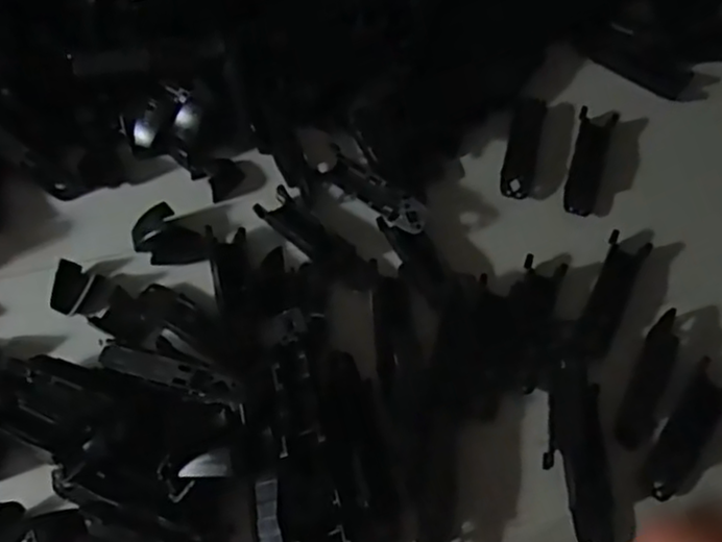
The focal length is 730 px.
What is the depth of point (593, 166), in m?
0.364
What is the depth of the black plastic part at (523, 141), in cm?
37.4
